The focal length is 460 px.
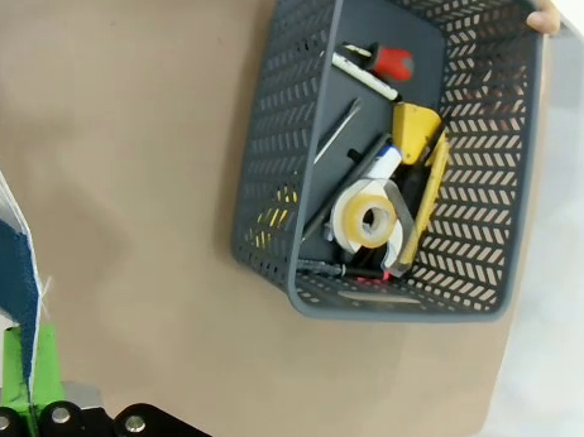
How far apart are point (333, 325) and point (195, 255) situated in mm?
129

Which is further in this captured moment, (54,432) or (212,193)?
(212,193)

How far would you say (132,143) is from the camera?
1.220 feet

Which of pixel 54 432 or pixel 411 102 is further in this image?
pixel 411 102

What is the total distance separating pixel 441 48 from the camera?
41.6cm

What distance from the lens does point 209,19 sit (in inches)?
14.26

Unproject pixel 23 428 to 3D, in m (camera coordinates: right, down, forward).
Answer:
(-0.066, 0.049, 0.089)

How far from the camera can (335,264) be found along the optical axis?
0.39 m

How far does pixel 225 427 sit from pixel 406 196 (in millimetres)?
268

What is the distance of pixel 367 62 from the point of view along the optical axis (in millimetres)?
386

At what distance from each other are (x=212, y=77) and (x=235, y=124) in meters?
0.04

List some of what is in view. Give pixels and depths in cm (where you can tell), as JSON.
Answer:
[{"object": "yellow pack", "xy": [417, 129]}, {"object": "store", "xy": [293, 102]}, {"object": "tape roll", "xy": [364, 219], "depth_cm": 38.4}]

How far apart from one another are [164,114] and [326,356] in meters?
0.25

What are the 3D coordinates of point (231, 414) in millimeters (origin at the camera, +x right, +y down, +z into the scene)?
(-56, 176, 385)

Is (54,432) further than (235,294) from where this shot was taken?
No

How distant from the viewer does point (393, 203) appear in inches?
15.13

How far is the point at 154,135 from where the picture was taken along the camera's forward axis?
370 millimetres

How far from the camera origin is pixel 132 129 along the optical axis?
0.37 meters
